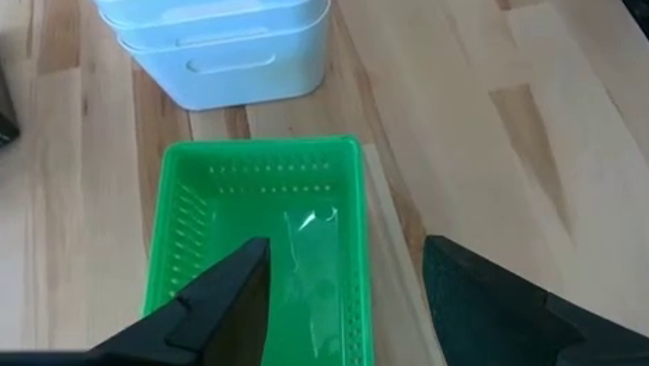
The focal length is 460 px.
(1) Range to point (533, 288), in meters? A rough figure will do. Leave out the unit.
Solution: 0.08
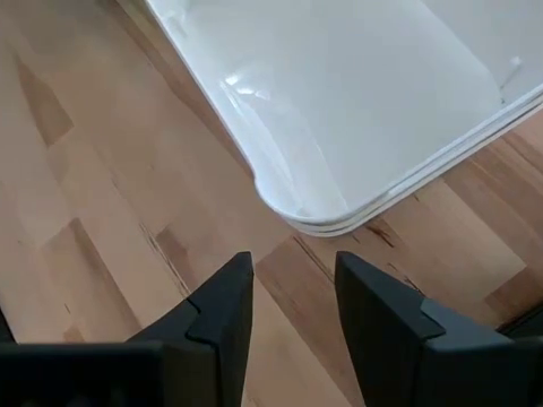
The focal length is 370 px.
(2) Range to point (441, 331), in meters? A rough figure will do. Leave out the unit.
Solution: 0.06
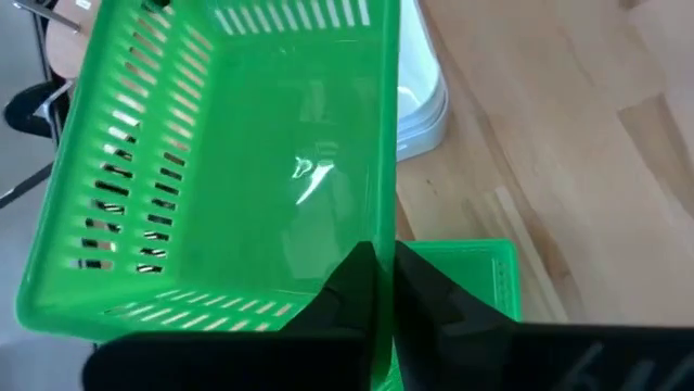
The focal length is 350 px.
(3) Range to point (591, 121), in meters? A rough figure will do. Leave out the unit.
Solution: 0.27
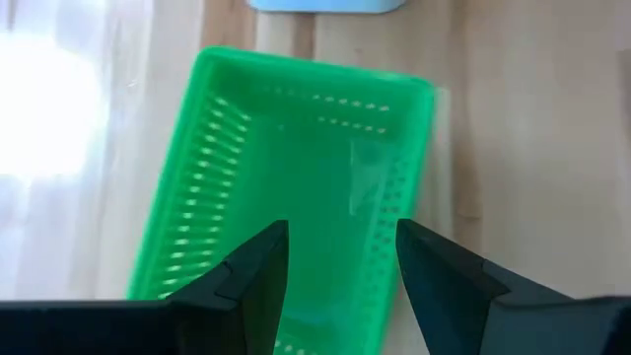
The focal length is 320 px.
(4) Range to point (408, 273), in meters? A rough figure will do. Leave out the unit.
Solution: 0.09
